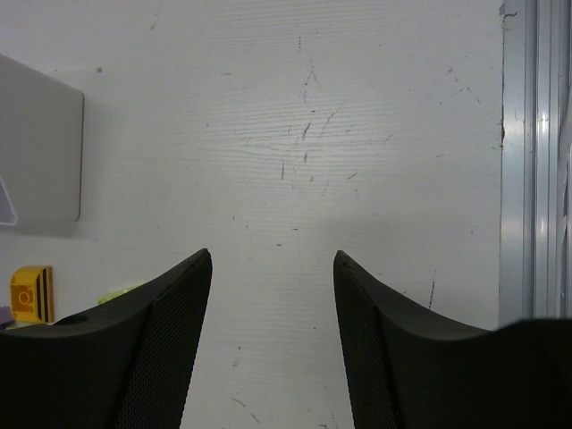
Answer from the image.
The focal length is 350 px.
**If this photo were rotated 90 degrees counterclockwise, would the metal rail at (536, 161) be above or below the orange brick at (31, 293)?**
above

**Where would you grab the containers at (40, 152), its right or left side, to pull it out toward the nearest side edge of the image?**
left

